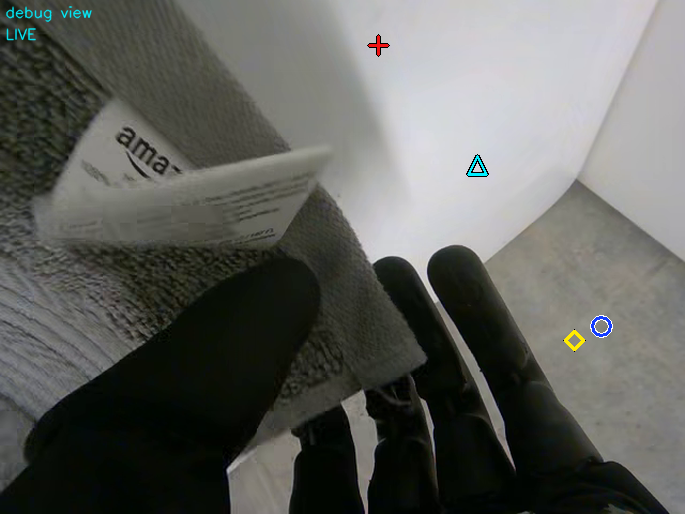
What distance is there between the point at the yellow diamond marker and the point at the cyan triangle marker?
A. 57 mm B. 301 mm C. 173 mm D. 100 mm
B
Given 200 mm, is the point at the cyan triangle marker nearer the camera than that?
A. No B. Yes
A
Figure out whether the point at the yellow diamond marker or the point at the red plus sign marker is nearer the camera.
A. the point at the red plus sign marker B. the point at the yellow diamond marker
A
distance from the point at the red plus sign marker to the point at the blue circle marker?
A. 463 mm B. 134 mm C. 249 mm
A
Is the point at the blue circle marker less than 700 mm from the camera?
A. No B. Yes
B
